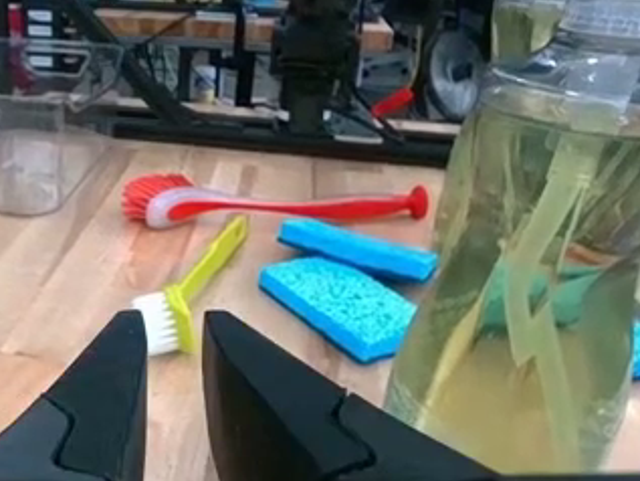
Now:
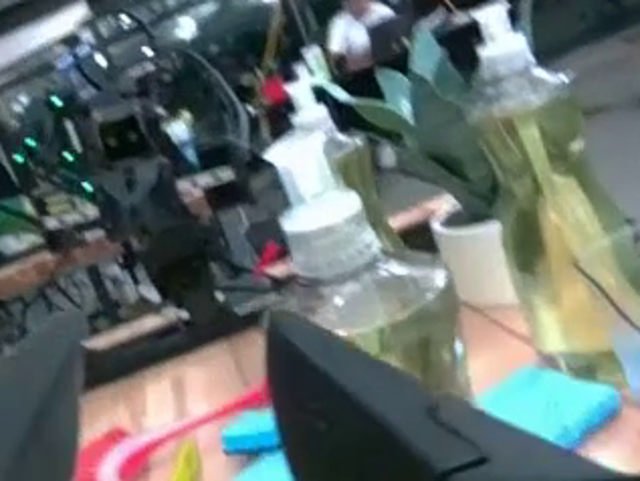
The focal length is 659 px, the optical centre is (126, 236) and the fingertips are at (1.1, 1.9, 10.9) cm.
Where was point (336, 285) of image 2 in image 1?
[601, 49]
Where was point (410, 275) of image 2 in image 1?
out of view
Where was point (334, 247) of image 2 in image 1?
[630, 10]
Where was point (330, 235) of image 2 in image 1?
out of view
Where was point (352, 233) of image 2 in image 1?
out of view
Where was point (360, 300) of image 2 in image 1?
[614, 78]
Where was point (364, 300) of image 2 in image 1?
[617, 82]
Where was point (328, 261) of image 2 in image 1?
[611, 21]
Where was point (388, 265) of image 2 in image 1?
out of view
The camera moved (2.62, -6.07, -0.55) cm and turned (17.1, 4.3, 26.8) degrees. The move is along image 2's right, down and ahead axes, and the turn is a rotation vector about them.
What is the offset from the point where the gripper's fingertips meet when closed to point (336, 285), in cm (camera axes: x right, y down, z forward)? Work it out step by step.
In image 1: (601, 49)
Lens distortion: small
Corrected for the turn = (601, 49) rotated by (-17.1, -4.3, -26.8) degrees = (423, 88)
Disparity in y = 88 - 285 = -197 px
Pixels from centre = 88 - 236 = -148 px
Depth = (focal length * move down - pixels from centre * move ahead) / disparity = (659 * (-6.07) - (-148) * (-0.55)) / (-197) = (-4000.13 - 81.4) / (-197) = -4081.53 / (-197) = 20.7 cm
Right of the camera = (x - centre x) * depth / focal length = (336 - 126) * 20.7 / 659 = 6.6 cm
Down from the camera = (y - centre y) * depth / focal length = (285 - 236) * 20.7 / 659 = 1.5 cm
Offset = (right, down, depth) - fingertips = (6.6, 1.5, 20.7) - (1.1, 1.9, 10.9) = (5.5, -0.4, 9.8) cm
Between the fingers? no
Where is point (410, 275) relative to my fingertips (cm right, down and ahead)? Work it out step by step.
In image 1: out of view, so can't triangulate
Depth by eye ≈ 20.5 cm
Right of the camera = (x - centre x) * depth / focal length = (410 - 126) * 20.5 / 659 = 8.8 cm
Down from the camera = (y - centre y) * depth / focal length = (275 - 236) * 20.5 / 659 = 1.2 cm
Offset = (right, down, depth) - fingertips = (8.8, 1.2, 20.5) - (1.1, 1.9, 10.9) = (7.7, -0.7, 9.6) cm
Between the fingers? no
